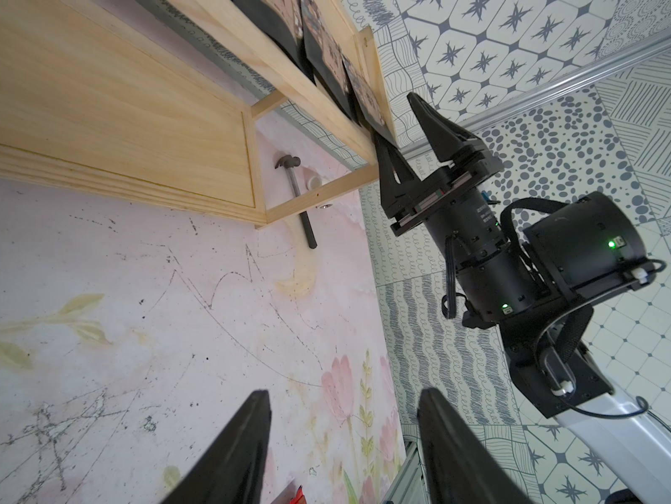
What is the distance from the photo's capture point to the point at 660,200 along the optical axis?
54.4 centimetres

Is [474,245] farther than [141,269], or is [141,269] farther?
[141,269]

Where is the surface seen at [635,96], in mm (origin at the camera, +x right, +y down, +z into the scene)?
(651, -315, 582)

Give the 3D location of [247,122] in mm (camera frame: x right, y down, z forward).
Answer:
(-131, -182, 425)

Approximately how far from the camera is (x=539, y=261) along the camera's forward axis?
0.719ft

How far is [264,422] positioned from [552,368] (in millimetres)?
233

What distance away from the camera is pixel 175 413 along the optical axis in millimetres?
274

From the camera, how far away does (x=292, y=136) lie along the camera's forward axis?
57.3 centimetres

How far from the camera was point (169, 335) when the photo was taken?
28.6 cm

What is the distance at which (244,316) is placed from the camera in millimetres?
369

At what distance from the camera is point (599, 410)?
0.227 metres

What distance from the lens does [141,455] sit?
24.6cm

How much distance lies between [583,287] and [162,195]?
37.9 cm

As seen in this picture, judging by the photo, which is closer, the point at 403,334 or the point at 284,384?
the point at 284,384

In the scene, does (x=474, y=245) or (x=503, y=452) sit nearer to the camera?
(x=474, y=245)

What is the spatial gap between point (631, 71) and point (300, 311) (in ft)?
2.808

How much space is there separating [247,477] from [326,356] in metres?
0.435
